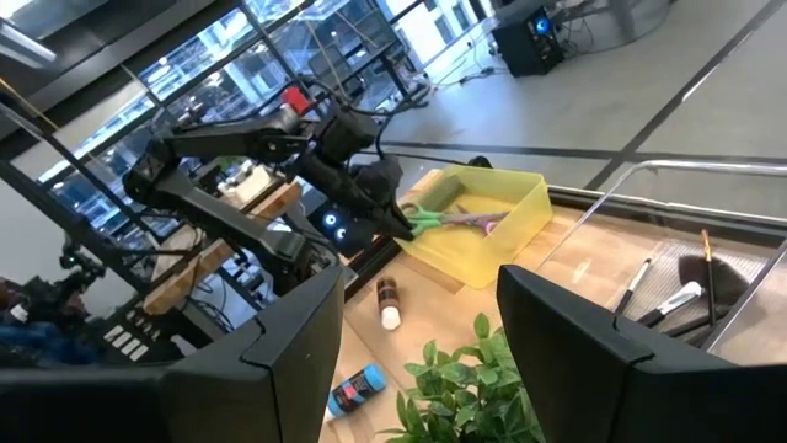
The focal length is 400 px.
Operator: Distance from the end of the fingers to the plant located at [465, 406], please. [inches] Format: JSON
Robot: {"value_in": 8.5}
